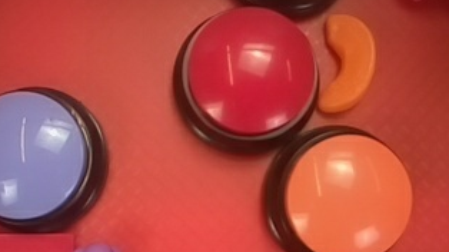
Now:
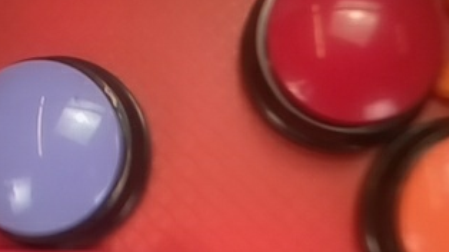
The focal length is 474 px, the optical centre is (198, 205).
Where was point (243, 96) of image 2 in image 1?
[176, 114]
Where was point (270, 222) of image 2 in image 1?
[198, 208]
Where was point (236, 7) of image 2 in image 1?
[170, 47]
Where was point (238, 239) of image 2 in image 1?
[174, 221]
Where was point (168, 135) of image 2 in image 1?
[120, 144]
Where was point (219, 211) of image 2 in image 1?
[160, 200]
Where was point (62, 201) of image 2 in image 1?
[41, 194]
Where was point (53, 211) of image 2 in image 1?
[35, 202]
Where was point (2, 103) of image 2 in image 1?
out of view
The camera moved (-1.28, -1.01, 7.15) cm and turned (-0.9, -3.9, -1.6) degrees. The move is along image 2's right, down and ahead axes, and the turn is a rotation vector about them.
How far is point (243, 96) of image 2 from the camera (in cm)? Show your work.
Same point in image 1: (176, 114)
Lens distortion: small
Without the rotation = (176, 114) rotated by (0.9, 3.9, 1.6) degrees = (211, 106)
Parallax in x = 211 - 243 = -32 px
Pixels from centre = 211 - 198 = 13 px
Depth = (focal length * move right - pixels from centre * move ahead) / parallax = (474 * (-1.28) - 13 * 7.15) / (-32) = (-606.72 - 92.95) / (-32) = -699.67 / (-32) = 21.9 cm
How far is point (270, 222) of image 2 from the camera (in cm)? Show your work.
Same point in image 1: (198, 208)
Lens distortion: small
Without the rotation = (198, 208) rotated by (0.9, 3.9, 1.6) degrees = (230, 201)
Parallax in x = 230 - 270 = -40 px
Pixels from centre = 230 - 198 = 32 px
Depth = (focal length * move right - pixels from centre * move ahead) / parallax = (474 * (-1.28) - 32 * 7.15) / (-40) = (-606.72 - 228.8) / (-40) = -835.52 / (-40) = 20.9 cm
